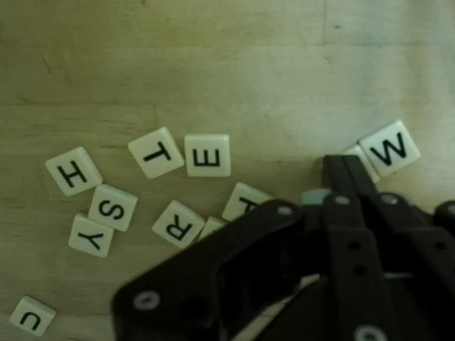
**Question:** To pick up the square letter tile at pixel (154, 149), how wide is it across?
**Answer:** 1.9 centimetres

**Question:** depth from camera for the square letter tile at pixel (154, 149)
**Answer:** 17.6 centimetres

